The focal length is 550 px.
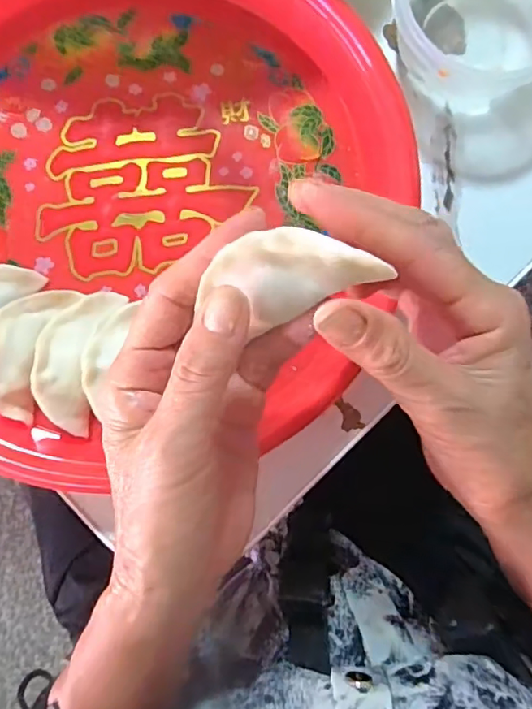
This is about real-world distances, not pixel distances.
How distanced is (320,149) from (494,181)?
4.38 inches

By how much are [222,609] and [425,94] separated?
34.1 cm

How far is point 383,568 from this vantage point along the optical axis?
359 mm

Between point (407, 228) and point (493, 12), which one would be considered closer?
point (407, 228)

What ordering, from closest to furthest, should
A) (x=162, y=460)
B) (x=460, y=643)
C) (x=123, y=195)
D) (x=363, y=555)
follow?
(x=162, y=460), (x=460, y=643), (x=123, y=195), (x=363, y=555)

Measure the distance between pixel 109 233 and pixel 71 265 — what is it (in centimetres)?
2.9

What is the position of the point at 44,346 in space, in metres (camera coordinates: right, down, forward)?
(-0.118, -0.005, 0.298)

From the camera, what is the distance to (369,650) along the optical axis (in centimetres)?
31.5

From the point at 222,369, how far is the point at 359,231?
0.069 m

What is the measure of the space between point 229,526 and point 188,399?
69 mm

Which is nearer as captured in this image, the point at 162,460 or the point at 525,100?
the point at 162,460

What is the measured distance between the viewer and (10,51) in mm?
327

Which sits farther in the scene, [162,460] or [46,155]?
[46,155]

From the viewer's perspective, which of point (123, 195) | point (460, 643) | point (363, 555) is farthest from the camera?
point (363, 555)

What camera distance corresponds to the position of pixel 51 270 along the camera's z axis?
322 mm

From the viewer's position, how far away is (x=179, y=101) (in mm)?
325

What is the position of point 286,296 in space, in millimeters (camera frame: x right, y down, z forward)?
(8, -21, 196)

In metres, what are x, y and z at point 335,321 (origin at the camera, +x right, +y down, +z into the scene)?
(0.023, -0.011, 0.178)

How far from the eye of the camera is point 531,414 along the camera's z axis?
0.660 feet

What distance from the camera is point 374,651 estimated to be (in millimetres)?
314

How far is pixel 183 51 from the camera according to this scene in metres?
0.328

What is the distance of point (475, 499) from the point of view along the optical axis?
21.2 centimetres

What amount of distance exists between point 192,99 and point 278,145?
0.059 meters
